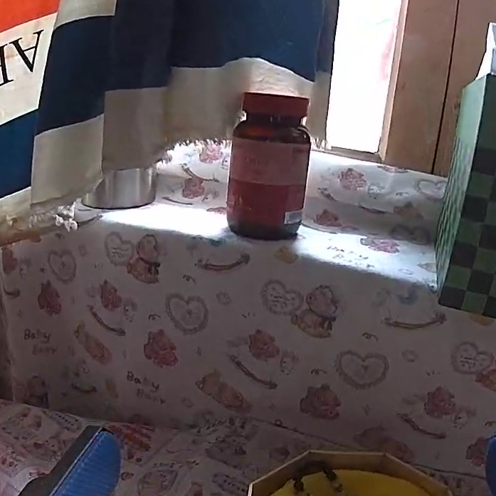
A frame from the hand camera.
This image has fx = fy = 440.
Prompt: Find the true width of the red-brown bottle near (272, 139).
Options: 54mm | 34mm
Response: 54mm

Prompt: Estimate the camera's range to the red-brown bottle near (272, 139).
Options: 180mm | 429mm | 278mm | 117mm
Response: 278mm

